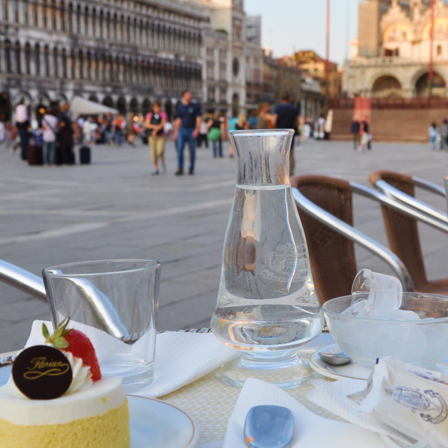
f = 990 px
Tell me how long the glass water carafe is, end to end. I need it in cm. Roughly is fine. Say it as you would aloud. seventeen centimetres
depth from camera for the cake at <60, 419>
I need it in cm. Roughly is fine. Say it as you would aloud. forty-eight centimetres
